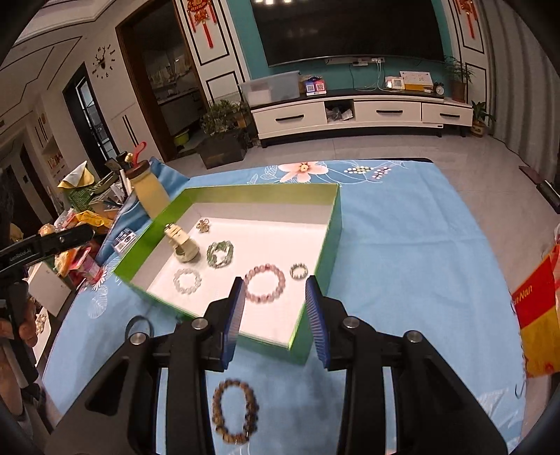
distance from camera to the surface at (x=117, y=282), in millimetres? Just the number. 335
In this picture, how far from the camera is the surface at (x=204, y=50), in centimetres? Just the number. 146
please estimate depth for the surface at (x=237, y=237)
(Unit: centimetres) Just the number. 34
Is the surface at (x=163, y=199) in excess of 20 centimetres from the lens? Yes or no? yes
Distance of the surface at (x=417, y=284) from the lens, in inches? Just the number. 8
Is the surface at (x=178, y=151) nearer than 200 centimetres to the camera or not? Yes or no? no
